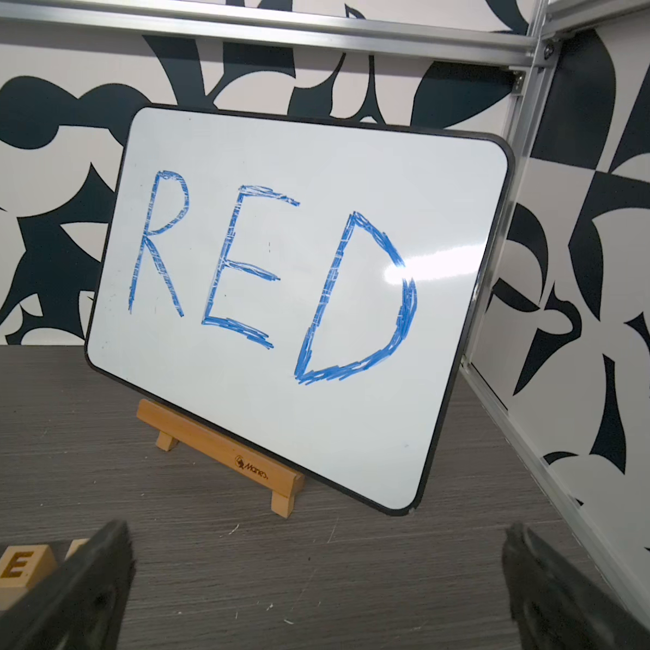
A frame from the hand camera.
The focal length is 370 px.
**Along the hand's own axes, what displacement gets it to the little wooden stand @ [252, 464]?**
The fingertips will meet the little wooden stand @ [252, 464] after a gripper-frame move of 0.074 metres left, 0.165 metres down and 0.186 metres forward.

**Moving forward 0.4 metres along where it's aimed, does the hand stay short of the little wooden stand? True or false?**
false

